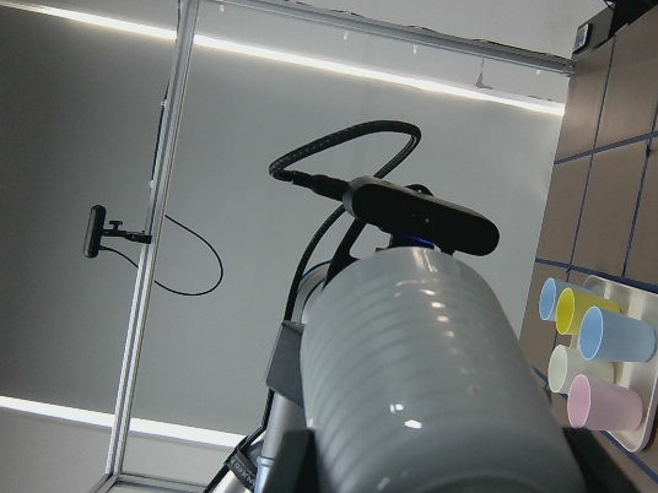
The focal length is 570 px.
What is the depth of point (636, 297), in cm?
86.0
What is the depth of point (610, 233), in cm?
100.4
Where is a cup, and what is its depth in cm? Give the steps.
Pixel: (598, 404)
Edge pixels: (602, 429), (608, 383)
Size in pixels = √((608 − 602)² + (429 − 383)²) = 46 px
Actual size ≈ 6.3 cm
Distance = focal length × actual size / size in pixels = 570 × 6.3 / 46 = 78.1 cm
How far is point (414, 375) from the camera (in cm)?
12.5
